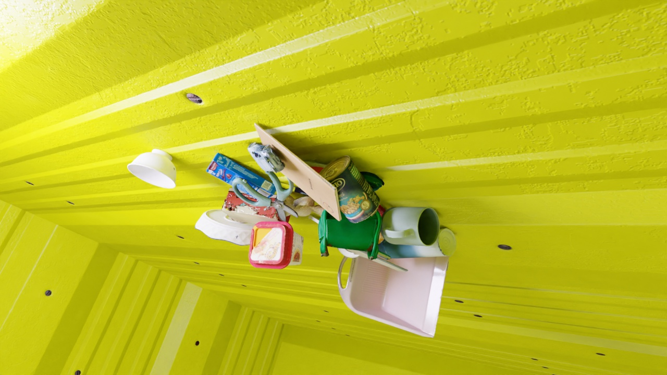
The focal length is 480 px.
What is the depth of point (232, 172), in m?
1.100
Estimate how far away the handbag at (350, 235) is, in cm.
101.2
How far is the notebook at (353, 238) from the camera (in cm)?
120.2
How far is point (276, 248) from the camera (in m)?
1.151
